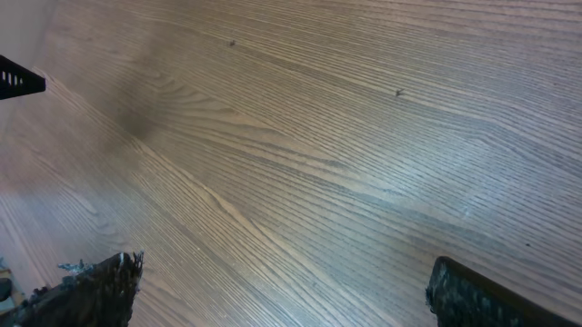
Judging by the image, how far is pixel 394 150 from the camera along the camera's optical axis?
323 mm

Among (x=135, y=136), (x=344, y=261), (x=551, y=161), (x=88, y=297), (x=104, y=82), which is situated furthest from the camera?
(x=104, y=82)

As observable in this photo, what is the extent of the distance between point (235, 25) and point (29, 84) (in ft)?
0.89

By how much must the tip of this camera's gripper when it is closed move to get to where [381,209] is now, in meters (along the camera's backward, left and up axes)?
(-0.227, -0.101, -0.017)

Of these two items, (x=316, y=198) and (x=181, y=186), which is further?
(x=181, y=186)

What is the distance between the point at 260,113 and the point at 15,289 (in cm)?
70.5

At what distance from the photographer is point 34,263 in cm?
62.7

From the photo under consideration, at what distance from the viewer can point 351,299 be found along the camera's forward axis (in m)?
0.32

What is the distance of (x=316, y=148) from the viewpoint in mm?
366

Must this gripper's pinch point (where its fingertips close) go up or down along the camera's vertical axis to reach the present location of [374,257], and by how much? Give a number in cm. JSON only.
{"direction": "down", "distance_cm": 6.9}

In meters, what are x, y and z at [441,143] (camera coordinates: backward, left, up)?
(-0.303, -0.158, 0.019)

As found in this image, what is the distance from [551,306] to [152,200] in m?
0.51

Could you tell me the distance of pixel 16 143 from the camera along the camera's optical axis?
0.73 meters

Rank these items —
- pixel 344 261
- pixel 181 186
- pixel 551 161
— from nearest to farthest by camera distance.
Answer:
pixel 551 161
pixel 344 261
pixel 181 186

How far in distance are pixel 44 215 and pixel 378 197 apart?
2.302 ft

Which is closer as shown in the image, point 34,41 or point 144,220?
point 144,220

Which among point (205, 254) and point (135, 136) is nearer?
point (205, 254)

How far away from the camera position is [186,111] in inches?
18.68

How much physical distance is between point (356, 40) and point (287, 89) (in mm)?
104

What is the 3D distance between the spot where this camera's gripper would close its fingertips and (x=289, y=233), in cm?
27.7

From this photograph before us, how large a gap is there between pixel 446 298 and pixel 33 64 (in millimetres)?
1000

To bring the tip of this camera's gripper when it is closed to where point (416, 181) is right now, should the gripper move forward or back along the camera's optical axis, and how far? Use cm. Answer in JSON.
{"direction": "forward", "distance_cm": 21.5}

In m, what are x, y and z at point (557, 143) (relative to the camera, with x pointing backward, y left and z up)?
(-0.261, -0.240, 0.017)

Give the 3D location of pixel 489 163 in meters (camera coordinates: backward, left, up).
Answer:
(-0.282, -0.194, -0.001)

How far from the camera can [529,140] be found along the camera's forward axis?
0.27 meters

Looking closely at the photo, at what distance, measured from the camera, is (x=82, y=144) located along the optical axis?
1.959 ft

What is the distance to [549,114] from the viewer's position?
0.872 feet
